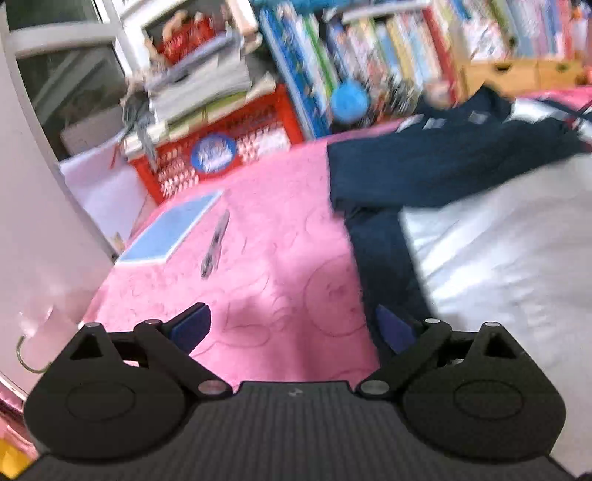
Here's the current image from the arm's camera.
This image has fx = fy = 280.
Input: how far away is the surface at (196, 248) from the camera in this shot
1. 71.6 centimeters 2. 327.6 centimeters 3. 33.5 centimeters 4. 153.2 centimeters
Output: 3
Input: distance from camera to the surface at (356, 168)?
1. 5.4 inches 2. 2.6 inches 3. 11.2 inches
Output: 3
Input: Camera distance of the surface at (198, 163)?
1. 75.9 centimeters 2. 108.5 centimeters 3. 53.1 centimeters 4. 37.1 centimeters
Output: 3
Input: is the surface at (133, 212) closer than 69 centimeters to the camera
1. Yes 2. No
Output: 1
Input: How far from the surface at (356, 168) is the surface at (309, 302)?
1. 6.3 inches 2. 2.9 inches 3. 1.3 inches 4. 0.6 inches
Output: 1
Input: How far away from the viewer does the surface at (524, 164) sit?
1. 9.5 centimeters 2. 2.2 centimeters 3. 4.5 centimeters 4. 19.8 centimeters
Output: 4
